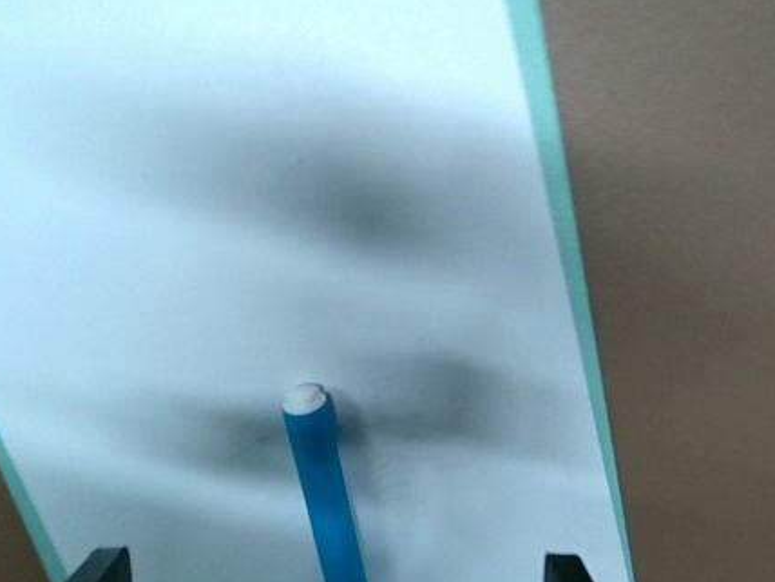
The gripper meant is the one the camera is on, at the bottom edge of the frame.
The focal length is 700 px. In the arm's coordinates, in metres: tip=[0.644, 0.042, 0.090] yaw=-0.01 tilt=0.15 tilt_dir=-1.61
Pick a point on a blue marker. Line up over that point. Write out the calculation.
Blue marker: pixel (310, 421)
Where the gripper would land: (358, 413)
Error right in the picture ≈ -0.015 m
Error up in the picture ≈ 0.002 m
Picture right, in the arm's axes = (cos(yaw), sin(yaw)) = (cos(-0.01), sin(-0.01)) = (1.000, -0.010)
Picture up, in the arm's axes = (-sin(yaw), cos(yaw)) = (0.010, 1.000)
Move = error right · picture right + error up · picture up = -0.015 · (1.000, -0.010) + 0.002 · (0.010, 1.000) = (-0.015, 0.002) m
Goal = tip + move = (0.644, 0.042) + (-0.015, 0.002) = (0.629, 0.044) m
Length of the move = √((-0.015)² + 0.002²) = 0.015 m
Lined up already (within 0.02 m)? 0.015 < 0.02, so yes
